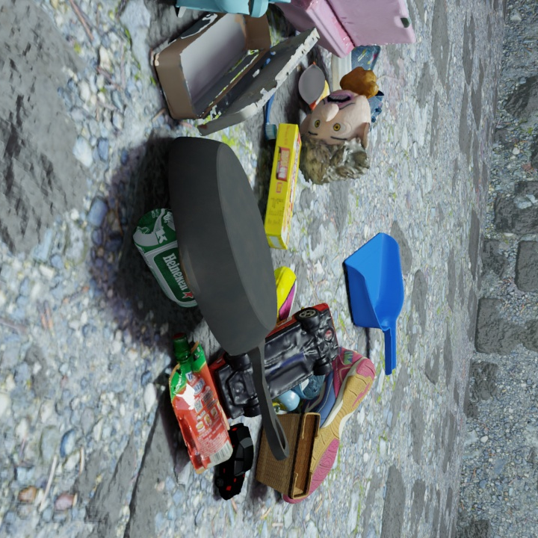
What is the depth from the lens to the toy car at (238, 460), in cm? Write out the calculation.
Edges: (247, 426), (222, 499)
Real span across the view ≈ 9.2 cm
Span in pixels = √((247 - 222)² + (499 - 426)²) = 77 px
Focal length ≈ 690 px
Depth = focal length · real span / span in pixels = 690 · 9.2 / 77 = 82.4 cm
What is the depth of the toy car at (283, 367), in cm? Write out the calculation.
Edges: (220, 398), (335, 329)
Real span across the view ≈ 16.4 cm
Span in pixels = √((335 - 220)² + (398 - 329)²) = 134 px
Depth = focal length · real span / span in pixels = 690 · 16.4 / 134 = 84.4 cm
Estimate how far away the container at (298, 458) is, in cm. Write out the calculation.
Edges: (311, 412), (297, 501)
Real span across the view ≈ 12.3 cm
Span in pixels = √((311 - 297)² + (501 - 412)²) = 90 px
Depth = focal length · real span / span in pixels = 690 · 12.3 / 90 = 94.3 cm
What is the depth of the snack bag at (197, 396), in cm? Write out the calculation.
Edges: (174, 337), (217, 464)
Real span across the view ≈ 14.5 cm
Span in pixels = √((217 - 174)² + (464 - 337)²) = 134 px
Depth = focal length · real span / span in pixels = 690 · 14.5 / 134 = 74.7 cm
